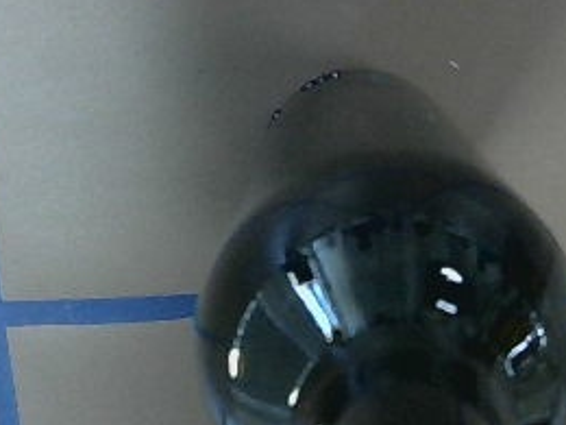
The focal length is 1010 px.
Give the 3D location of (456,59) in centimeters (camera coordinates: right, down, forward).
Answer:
(5.7, -5.0, 32.6)

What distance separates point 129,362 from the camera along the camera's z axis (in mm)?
373

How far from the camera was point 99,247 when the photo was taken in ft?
1.165

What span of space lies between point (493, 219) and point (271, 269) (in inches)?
1.61

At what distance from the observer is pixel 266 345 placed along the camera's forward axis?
0.574 ft

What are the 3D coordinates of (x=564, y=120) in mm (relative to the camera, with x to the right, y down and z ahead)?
(95, -31, 334)

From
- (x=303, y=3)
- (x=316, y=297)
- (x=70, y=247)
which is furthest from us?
(x=70, y=247)

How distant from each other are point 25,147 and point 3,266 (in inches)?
1.81

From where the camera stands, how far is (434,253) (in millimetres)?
171

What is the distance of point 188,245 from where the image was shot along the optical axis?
355mm

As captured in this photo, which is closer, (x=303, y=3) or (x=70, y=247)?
(x=303, y=3)

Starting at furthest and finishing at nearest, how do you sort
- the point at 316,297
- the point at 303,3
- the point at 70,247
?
the point at 70,247, the point at 303,3, the point at 316,297

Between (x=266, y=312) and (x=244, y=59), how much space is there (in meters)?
0.166

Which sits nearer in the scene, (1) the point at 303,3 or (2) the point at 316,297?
(2) the point at 316,297

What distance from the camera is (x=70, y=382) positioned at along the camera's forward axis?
1.237 feet

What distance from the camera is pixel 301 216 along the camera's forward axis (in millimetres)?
181

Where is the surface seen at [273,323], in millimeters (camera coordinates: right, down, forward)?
(-2, 19, 174)

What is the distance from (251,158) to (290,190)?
152 millimetres

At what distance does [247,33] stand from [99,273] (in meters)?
0.101

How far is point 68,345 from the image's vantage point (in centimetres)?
37.1

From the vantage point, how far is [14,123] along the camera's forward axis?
33.8cm

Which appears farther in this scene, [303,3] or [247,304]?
[303,3]

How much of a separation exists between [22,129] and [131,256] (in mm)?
57
